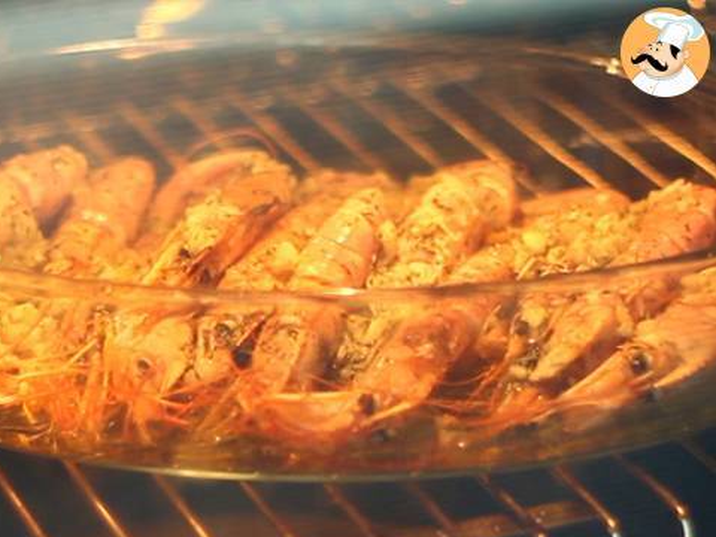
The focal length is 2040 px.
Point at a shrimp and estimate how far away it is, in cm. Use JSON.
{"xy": [422, 342], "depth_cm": 70.2}
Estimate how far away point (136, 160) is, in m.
0.85
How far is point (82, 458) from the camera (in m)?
0.71
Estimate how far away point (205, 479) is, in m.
0.71
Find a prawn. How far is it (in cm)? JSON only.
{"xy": [188, 263], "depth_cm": 75.4}
